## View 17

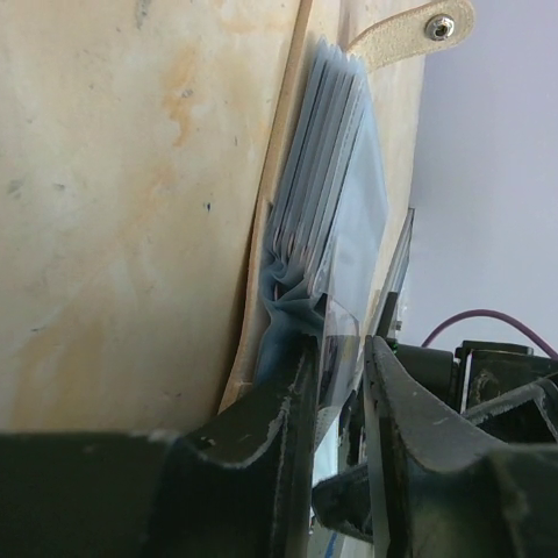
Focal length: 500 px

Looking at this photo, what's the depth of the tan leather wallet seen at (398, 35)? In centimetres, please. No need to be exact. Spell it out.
Seventeen centimetres.
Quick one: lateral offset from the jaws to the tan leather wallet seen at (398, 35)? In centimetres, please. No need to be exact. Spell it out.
Right two centimetres.
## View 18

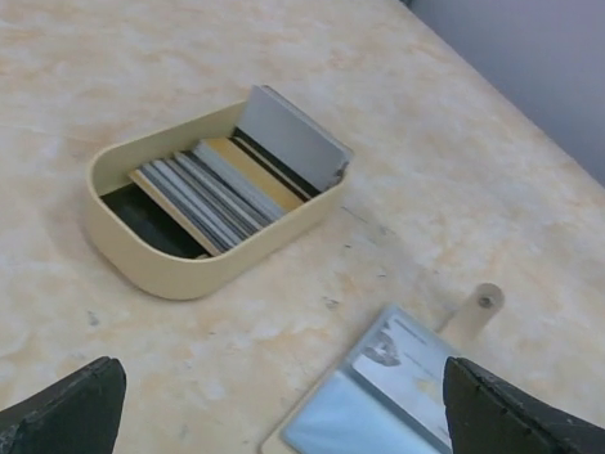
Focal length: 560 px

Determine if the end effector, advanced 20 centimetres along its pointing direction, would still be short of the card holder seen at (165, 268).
No.
